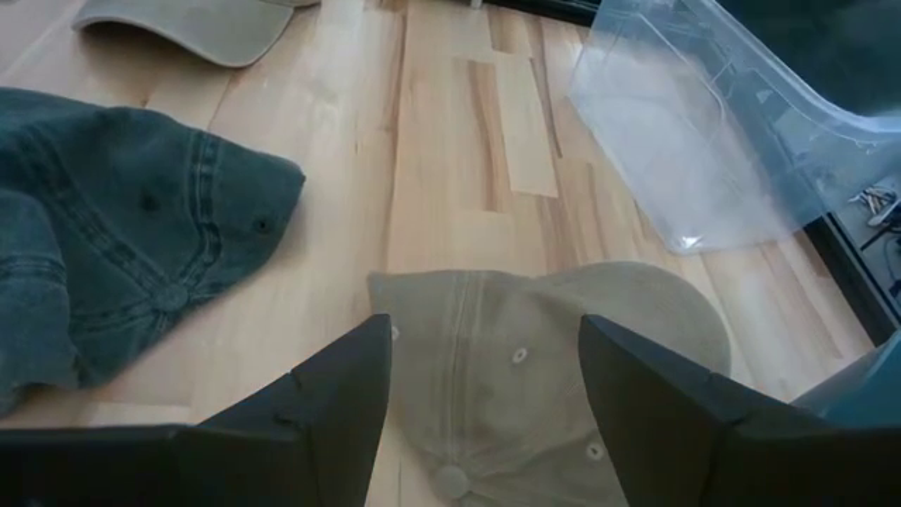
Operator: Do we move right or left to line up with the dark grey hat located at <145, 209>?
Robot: left
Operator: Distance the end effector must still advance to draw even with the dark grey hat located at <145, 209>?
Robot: 14.7 centimetres
